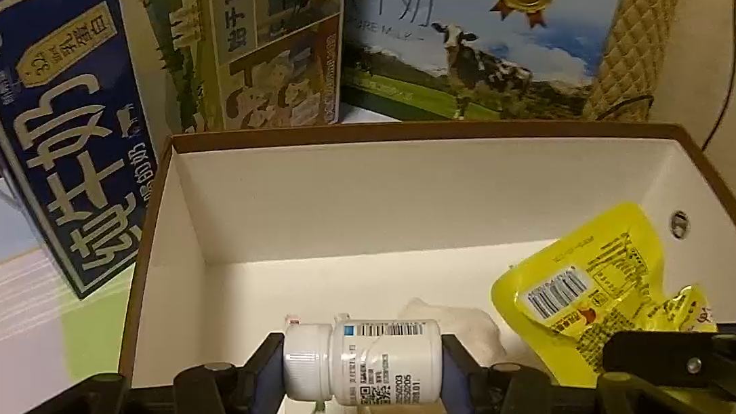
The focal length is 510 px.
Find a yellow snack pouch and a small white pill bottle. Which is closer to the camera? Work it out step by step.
Yellow snack pouch: at (589, 285), depth ≈ 19.3 cm
Small white pill bottle: at (352, 362), depth ≈ 13.7 cm
Comparison: 13.7 < 19.3
Closer: small white pill bottle
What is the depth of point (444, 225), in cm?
35.0
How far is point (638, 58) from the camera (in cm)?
68.0
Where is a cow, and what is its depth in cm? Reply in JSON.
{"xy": [476, 72], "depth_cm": 40.4}
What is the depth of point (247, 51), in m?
0.327
